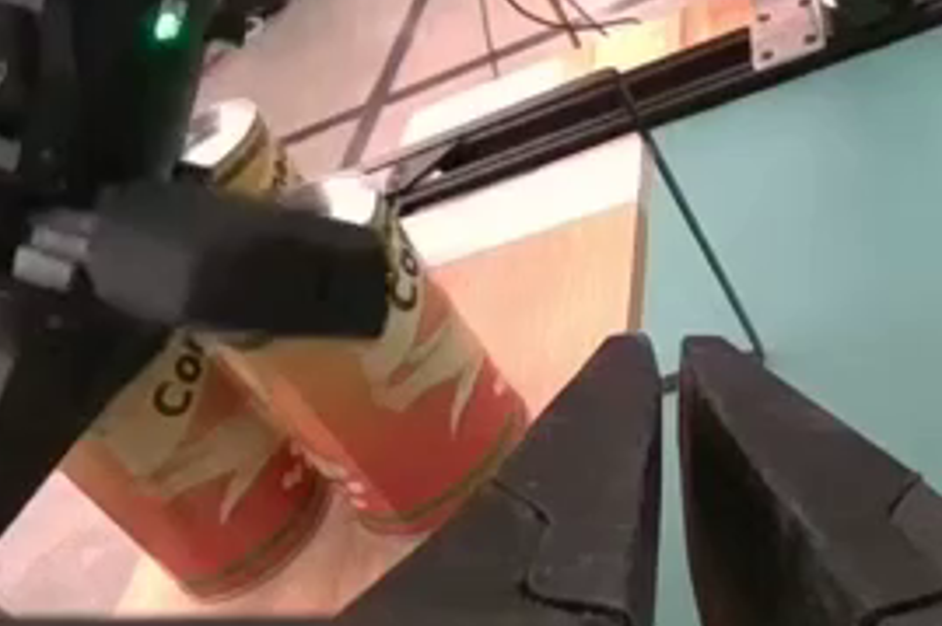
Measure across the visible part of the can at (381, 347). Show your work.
True size ≈ 6.1 cm
Endpoints: (278, 416), (450, 301)
Size in pixels = √((450 - 278)² + (416 - 301)²) = 207 px
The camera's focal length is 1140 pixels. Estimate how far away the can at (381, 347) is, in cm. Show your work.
Depth = focal length × true size / size in pixels = 1140 × 6.1 / 207 = 33.6 cm
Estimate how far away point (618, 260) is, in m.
0.429
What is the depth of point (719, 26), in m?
0.844
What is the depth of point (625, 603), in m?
0.060
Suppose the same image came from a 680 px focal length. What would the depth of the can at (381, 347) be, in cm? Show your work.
Depth = focal length × true size / size in pixels = 680 × 6.1 / 207 = 20.0 cm
